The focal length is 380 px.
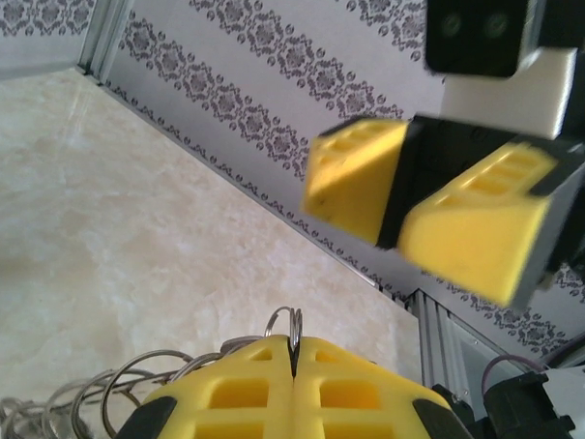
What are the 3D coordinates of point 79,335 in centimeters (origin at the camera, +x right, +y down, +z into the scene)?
(-18.3, 9.9, 32.4)

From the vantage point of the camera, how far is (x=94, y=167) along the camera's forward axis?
0.474 meters

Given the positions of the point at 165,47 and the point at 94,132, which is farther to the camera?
the point at 165,47

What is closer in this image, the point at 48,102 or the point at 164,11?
the point at 48,102

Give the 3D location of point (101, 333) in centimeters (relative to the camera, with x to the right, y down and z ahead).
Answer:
(-17.0, 10.1, 33.5)

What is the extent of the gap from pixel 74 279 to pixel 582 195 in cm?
38.7

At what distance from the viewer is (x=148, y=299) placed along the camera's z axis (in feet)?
1.270

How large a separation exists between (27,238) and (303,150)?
0.434m

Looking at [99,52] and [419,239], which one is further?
[99,52]

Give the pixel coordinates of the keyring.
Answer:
[294, 324]

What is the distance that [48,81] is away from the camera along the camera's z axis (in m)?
0.542

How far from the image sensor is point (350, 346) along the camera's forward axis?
0.508 meters

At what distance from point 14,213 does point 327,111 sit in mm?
452

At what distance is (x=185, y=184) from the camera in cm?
55.4

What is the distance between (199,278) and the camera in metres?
0.444

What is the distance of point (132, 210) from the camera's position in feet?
1.510

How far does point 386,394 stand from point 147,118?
2.420 ft

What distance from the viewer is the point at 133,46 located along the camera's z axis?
65.5 cm
